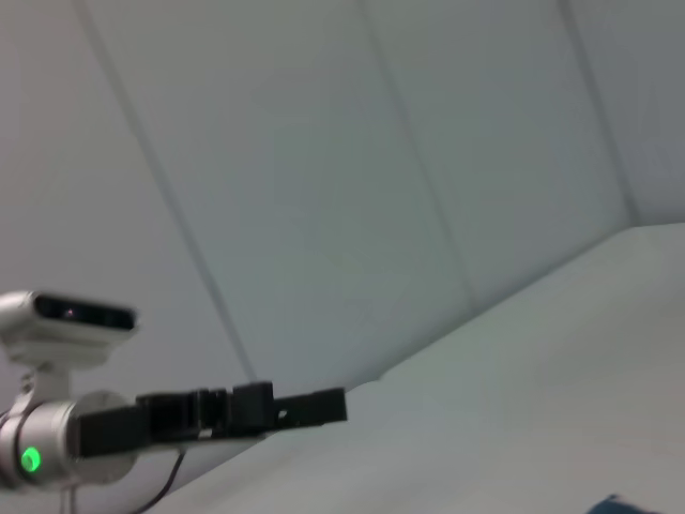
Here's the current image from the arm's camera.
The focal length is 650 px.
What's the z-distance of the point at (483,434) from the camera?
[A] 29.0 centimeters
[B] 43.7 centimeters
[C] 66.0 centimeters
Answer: [C]
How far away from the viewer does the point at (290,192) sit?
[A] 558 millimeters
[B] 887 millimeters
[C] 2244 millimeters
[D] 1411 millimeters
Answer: [B]
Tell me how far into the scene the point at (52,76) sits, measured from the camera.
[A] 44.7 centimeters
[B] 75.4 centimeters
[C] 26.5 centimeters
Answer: [B]
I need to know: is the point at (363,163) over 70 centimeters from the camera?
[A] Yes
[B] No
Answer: [A]
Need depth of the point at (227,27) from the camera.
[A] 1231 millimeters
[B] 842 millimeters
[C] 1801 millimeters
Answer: [B]
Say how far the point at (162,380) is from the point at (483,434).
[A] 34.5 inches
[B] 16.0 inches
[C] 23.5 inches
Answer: [B]
